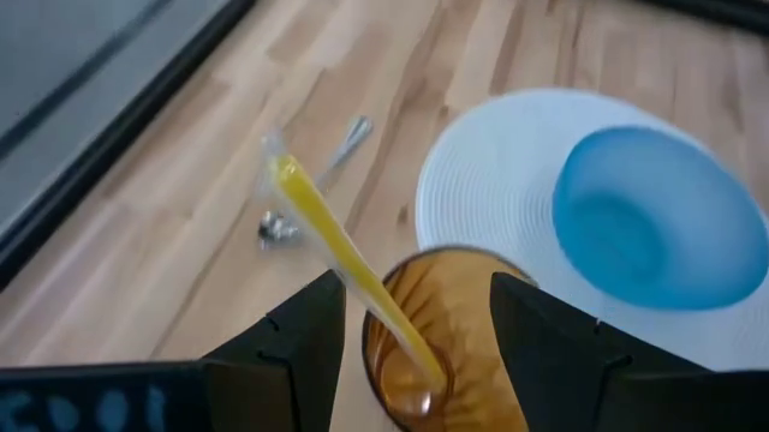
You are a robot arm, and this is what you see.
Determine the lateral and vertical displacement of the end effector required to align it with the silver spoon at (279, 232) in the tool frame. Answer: Left 0.109 meters; down 0.075 meters.
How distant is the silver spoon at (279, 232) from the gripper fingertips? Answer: 0.265 meters.
